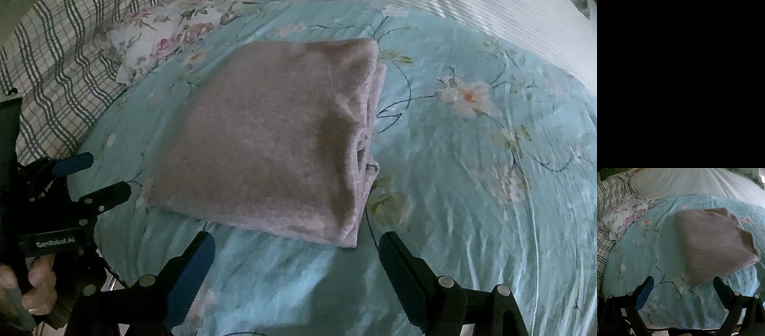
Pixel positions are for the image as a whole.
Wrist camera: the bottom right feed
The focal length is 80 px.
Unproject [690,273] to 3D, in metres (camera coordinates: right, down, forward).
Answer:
(0.021, 0.046, 0.170)

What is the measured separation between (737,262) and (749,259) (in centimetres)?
4.3

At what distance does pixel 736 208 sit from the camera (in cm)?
33.3

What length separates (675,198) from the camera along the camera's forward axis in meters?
0.470

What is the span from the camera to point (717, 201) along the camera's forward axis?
38.7 cm

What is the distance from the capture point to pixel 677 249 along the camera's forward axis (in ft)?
0.789

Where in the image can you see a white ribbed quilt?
[698, 182]

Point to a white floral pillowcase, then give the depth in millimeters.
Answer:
(621, 219), 364 millimeters

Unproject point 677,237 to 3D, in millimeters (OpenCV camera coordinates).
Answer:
(-14, -49, 272)

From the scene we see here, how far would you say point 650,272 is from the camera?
207 millimetres

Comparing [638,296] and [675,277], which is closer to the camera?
[638,296]

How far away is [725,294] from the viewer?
0.066 m

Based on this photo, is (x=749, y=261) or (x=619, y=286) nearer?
(x=749, y=261)

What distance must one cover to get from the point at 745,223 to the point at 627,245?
1.813 ft

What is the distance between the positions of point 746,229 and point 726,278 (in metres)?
0.250

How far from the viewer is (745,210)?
315 mm

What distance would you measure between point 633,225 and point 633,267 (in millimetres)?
293

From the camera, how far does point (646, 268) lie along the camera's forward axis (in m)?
0.220

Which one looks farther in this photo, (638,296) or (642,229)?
(642,229)
